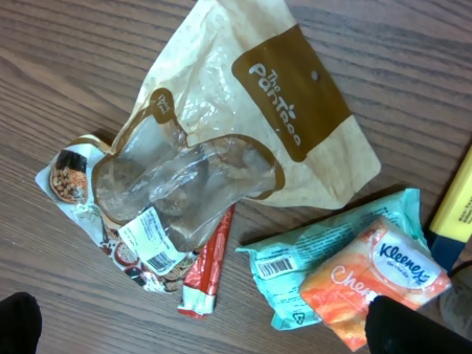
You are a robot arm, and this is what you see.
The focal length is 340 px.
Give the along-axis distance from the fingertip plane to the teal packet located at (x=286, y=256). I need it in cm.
about 13 cm
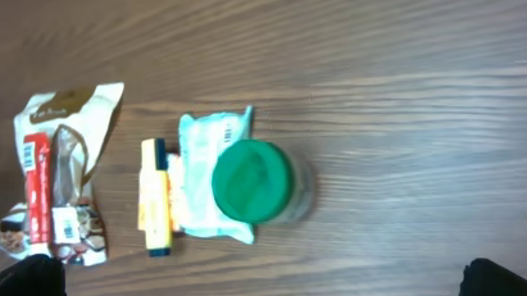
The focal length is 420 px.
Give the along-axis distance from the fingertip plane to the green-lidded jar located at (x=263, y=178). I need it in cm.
about 20 cm
